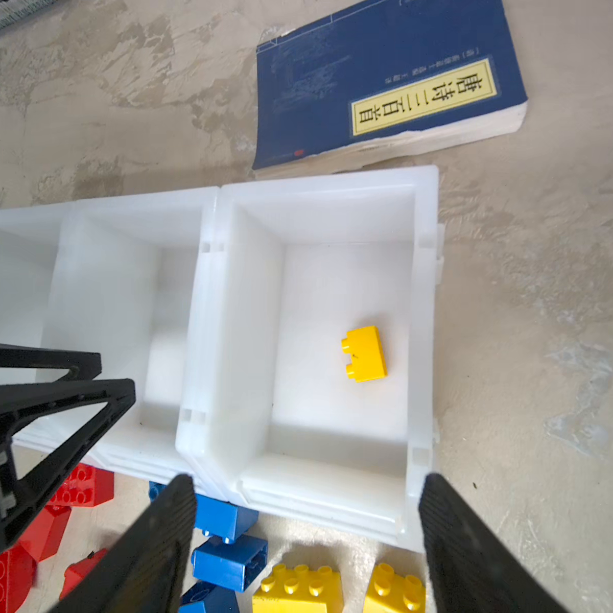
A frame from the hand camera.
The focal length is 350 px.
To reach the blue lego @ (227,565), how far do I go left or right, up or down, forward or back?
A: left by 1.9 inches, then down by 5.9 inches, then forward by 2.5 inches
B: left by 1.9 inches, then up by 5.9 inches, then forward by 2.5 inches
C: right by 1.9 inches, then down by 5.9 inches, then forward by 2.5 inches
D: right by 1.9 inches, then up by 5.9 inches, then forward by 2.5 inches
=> A
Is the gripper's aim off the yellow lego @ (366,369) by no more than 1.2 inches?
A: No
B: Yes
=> A
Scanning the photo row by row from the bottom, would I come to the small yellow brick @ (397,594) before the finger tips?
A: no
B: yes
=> B
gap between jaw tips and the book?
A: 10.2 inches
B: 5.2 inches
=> A
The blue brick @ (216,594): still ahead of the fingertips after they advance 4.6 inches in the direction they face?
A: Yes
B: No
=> B
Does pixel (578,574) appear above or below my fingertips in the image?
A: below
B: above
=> A
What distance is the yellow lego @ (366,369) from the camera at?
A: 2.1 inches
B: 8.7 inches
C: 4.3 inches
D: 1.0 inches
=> B
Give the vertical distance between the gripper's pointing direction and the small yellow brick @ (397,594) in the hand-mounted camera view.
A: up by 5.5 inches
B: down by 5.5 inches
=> B
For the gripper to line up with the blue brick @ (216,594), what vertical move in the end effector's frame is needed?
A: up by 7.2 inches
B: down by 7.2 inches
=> B
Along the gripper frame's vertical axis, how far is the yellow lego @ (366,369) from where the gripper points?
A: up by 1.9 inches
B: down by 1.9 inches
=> B
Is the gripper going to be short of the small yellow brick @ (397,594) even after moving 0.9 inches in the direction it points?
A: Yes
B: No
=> A
